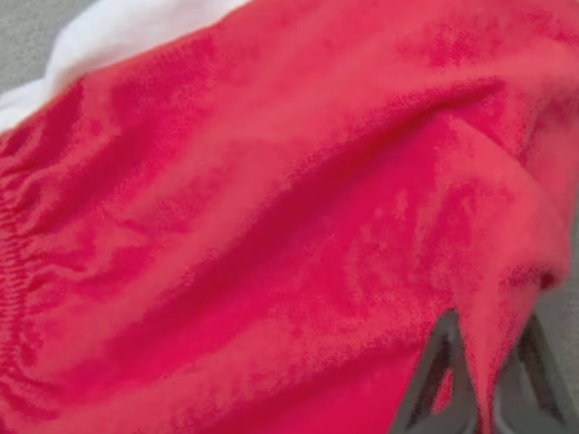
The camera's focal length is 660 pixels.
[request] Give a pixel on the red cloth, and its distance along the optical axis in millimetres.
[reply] (194, 265), 153 millimeters
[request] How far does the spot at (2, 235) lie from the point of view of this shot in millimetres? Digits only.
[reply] 199
